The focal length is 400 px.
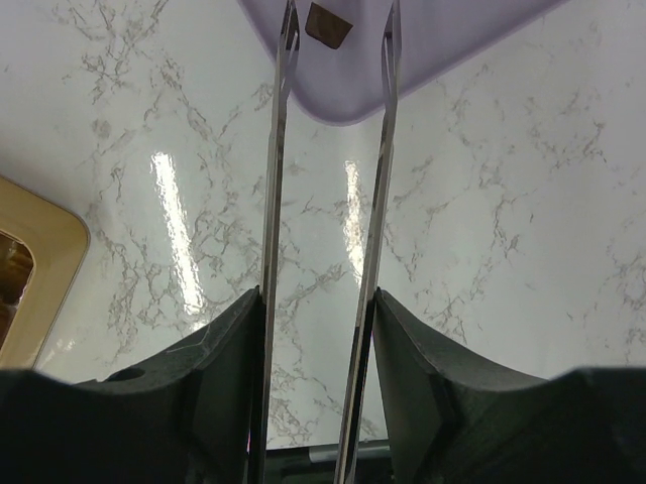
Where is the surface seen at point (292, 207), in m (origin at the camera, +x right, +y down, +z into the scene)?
(-0.021, -0.026, 0.286)

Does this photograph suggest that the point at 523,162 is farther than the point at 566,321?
No

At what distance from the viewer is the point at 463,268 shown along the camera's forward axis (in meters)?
0.303

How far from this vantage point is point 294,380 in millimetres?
327

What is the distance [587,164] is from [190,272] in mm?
303

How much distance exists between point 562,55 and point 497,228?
12.3cm

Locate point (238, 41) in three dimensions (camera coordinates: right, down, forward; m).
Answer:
(-0.054, -0.131, 0.255)

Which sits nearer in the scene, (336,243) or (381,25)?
(381,25)

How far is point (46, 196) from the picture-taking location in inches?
10.99

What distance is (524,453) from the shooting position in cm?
4.4

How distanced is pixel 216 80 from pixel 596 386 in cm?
27.4

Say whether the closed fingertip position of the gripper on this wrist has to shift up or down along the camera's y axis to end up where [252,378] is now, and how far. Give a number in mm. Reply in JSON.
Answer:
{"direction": "down", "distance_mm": 21}

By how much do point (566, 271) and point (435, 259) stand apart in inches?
4.16

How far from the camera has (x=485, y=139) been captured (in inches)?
10.87

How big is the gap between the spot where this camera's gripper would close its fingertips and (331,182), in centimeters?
14.8

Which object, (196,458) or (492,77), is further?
(492,77)

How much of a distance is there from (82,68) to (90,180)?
0.244 feet

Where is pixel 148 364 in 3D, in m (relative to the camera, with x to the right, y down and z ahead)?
(-0.035, 0.025, 0.080)

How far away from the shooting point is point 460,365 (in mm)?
78

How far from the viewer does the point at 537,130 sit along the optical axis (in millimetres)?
275

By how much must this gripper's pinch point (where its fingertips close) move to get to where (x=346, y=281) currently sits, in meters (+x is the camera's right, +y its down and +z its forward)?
(0.022, 0.009, 0.154)

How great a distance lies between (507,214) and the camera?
291 mm

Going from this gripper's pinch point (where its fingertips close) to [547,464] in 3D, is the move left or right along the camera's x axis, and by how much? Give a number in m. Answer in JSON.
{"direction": "right", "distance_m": 0.025}

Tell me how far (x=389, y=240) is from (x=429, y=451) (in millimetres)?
230

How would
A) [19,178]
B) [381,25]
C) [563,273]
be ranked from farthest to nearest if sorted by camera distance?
1. [563,273]
2. [19,178]
3. [381,25]

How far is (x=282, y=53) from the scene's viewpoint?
0.252 meters

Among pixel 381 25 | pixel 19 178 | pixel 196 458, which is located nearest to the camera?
pixel 196 458
